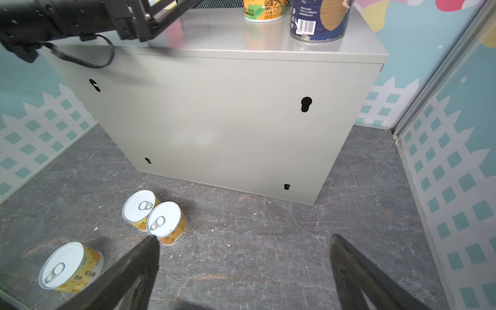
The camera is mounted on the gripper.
the dark blue can at 319,17 approach depth from the gripper tips: 18.0 centimetres
the yellow tin at 73,267 approach depth from the gripper tips: 14.4 centimetres
the small yellow-labelled can at 142,201 approach depth from the gripper tips: 25.8 centimetres
pre-approach end effector alignment for the dark blue can at 319,17: right 9.0 centimetres, up 12.3 centimetres
lateral correction for the yellow tin at 73,267: left
sideways offset of the small yellow-labelled can at 142,201 from fingertips: left 24.0 centimetres
Aim at the yellow tin at 73,267 image vertical direction: down
